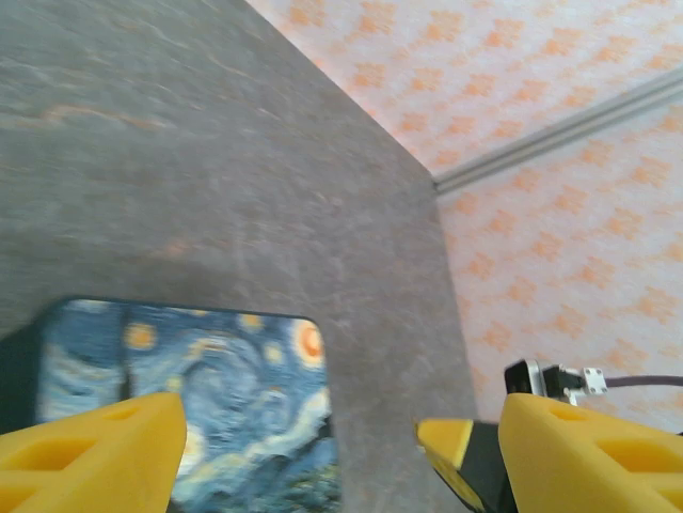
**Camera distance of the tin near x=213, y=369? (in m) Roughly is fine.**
Looks like 0.22 m.

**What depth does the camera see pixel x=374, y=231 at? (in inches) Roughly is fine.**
23 in, roughly.

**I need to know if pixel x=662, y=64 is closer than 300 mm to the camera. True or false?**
False.

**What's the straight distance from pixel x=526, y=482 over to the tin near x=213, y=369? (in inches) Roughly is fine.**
Approximately 7 in.

